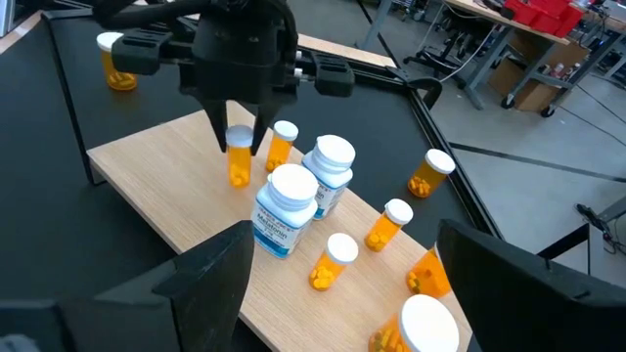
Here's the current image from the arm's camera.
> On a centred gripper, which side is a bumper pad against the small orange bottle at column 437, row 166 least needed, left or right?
left
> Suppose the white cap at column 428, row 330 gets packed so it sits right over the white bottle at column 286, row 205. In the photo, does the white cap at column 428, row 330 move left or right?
left
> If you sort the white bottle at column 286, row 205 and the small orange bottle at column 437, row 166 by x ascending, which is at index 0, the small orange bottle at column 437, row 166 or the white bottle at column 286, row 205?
the white bottle
